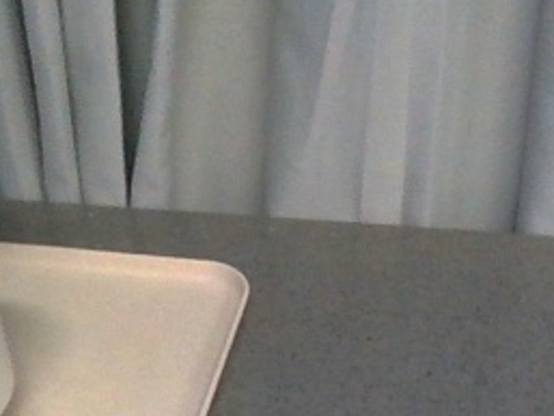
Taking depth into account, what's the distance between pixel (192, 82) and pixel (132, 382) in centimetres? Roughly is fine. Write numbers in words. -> twenty-four centimetres
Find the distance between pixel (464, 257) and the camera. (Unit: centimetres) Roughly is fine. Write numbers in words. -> sixty-three centimetres
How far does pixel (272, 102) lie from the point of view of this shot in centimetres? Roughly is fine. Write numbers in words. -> sixty-three centimetres
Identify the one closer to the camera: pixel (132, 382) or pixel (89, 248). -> pixel (132, 382)
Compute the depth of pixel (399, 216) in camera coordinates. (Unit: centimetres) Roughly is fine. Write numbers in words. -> sixty-six centimetres
